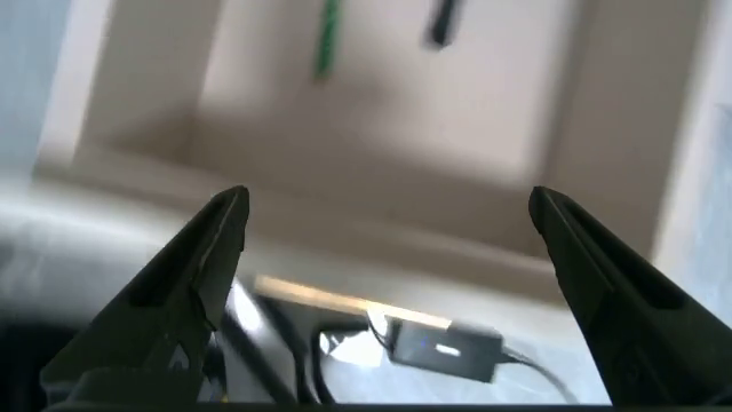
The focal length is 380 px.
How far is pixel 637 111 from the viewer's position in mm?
269

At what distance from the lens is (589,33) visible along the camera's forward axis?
34.7cm

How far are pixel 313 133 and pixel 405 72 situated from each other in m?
0.106

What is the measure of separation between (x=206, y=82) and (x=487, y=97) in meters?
0.267

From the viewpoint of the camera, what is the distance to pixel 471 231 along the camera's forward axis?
1.208 feet

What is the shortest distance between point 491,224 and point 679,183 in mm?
161

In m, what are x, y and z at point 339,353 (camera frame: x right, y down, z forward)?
(-0.045, 0.273, 0.693)

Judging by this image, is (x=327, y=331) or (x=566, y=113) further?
(x=327, y=331)

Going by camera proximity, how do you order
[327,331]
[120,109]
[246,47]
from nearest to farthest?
[120,109] < [246,47] < [327,331]

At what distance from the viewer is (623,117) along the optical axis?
0.281m

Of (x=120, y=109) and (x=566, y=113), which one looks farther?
(x=566, y=113)

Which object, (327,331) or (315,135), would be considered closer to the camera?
(315,135)

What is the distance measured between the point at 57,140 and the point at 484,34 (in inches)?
13.88

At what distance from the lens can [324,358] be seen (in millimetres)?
697

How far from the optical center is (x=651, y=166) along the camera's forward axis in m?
0.246

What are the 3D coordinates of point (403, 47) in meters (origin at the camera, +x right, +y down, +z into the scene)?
(0.038, -0.153, 0.355)

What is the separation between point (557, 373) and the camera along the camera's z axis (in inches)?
28.42

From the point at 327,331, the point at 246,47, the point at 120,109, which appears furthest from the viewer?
the point at 327,331

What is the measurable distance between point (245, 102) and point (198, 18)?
76 mm

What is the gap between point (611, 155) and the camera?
0.284 metres

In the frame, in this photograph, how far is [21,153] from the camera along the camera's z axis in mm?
732

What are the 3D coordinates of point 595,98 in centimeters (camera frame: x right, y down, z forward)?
(20.1, -9.4, 31.8)

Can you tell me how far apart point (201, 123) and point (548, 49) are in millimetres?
346
